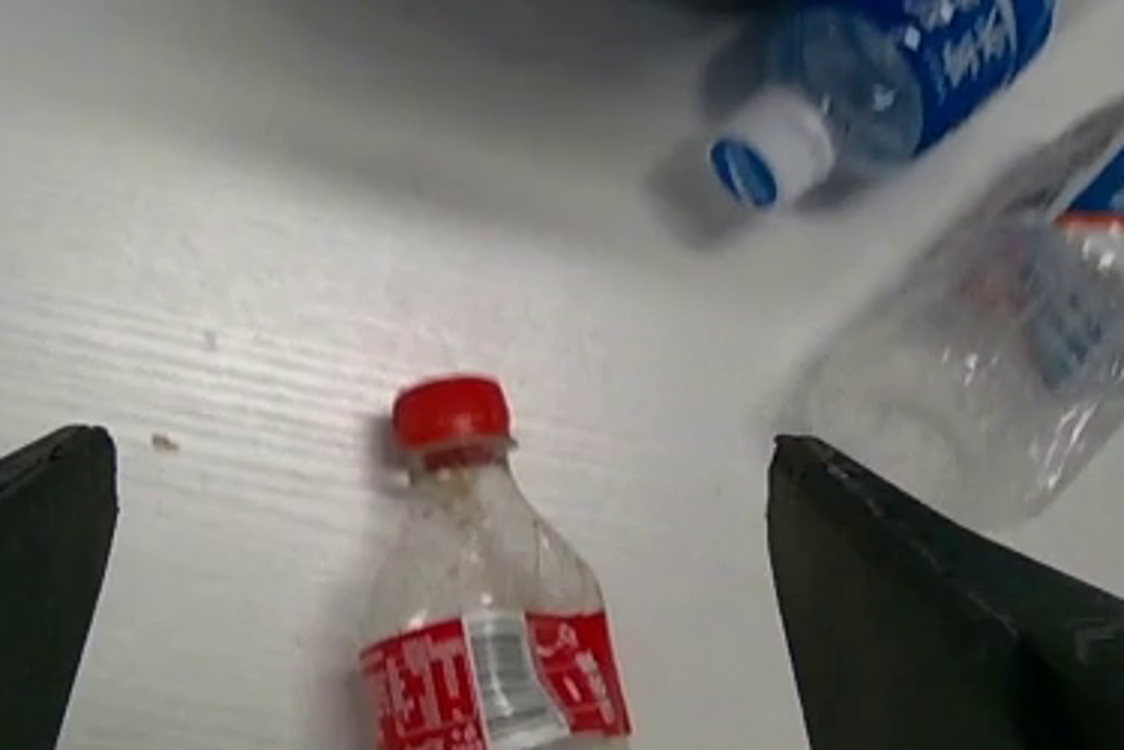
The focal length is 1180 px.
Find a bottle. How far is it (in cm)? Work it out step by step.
Position in the image: (496, 700)
Endpoints: (379, 729), (622, 695)
Size in pixels = sqrt((622 - 379)**2 + (729 - 695)**2) = 245 px
Physical size ~ 5.7 cm
Depth = focal length * physical size / size in pixels = 1180 * 5.7 / 245 = 27.5 cm
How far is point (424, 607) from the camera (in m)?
0.270
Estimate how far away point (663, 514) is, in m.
0.337
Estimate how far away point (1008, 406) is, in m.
0.309
